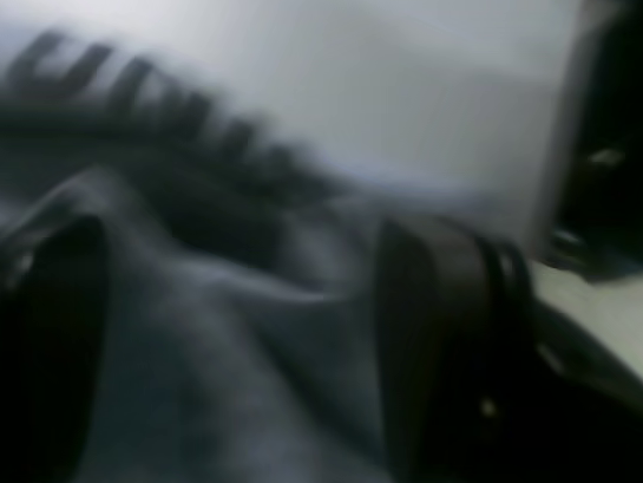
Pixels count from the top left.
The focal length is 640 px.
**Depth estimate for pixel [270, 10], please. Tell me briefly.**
Looking through the camera, pixel [270, 10] is about 27.5 cm away.

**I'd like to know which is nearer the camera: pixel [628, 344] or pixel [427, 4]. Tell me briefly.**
Comparing how far pixel [628, 344] and pixel [427, 4] are from the camera, the nearer is pixel [427, 4].

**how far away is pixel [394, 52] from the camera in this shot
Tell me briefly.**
Seen from the camera, pixel [394, 52] lies at a depth of 28.2 cm.

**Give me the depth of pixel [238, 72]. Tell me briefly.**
From the viewpoint of this photo, pixel [238, 72] is 26.1 cm away.

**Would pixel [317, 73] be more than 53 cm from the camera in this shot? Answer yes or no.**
no

